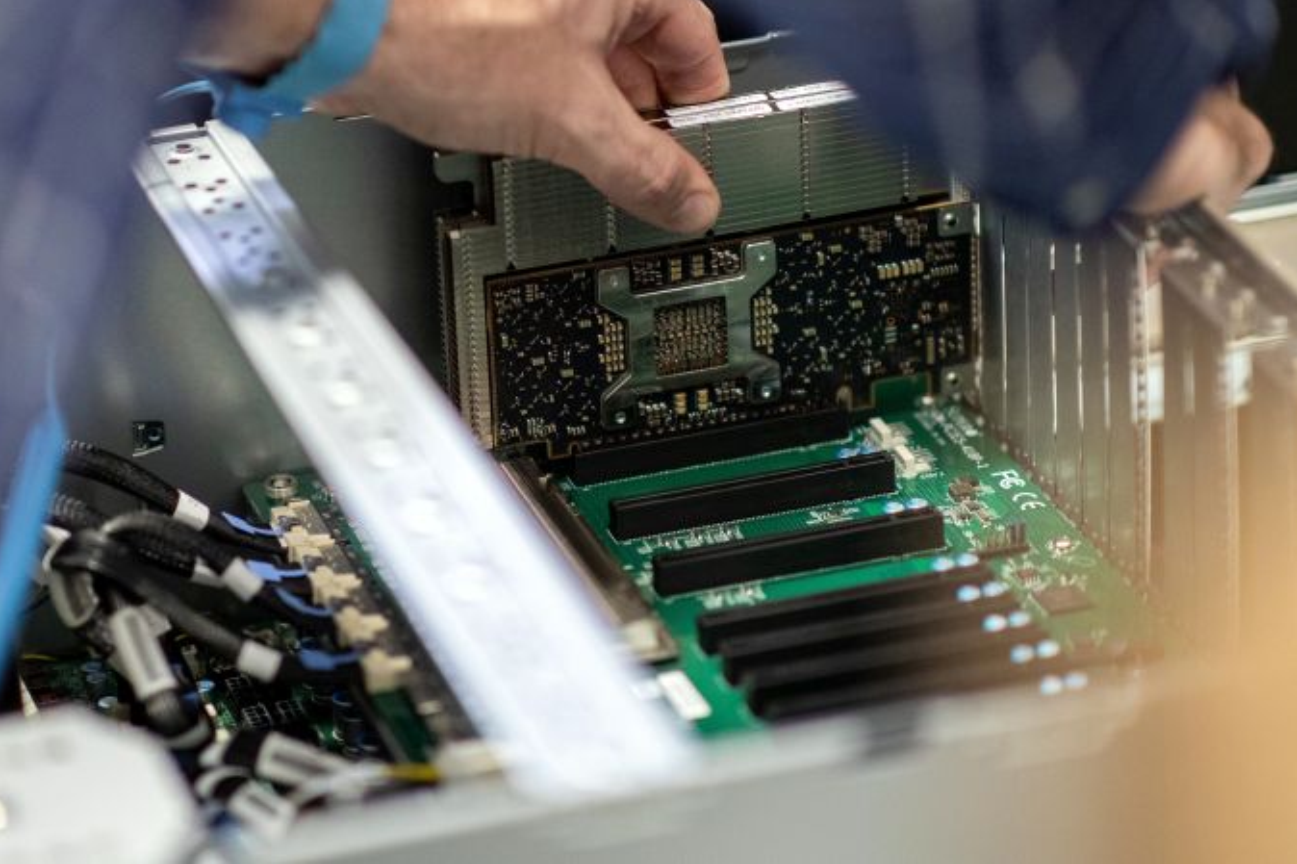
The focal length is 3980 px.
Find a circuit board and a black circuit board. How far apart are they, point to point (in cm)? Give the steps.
Circuit board: pixel (940, 483), depth ~ 129.9 cm
Black circuit board: pixel (797, 326), depth ~ 131.8 cm
Difference across the image ~ 6.9 cm
Depth difference = 131.8 - 129.9 = 1.9 cm
Total distance = sqrt(difference across the image**2 + depth difference**2) = sqrt(6.9**2 + 1.9**2) = 7.2 cm
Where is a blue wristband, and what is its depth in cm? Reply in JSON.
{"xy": [328, 39], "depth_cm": 115.8}
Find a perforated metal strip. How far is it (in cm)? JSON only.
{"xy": [414, 482], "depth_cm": 104.7}
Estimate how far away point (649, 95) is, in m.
1.285
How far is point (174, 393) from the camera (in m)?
1.287
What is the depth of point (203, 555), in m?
1.201
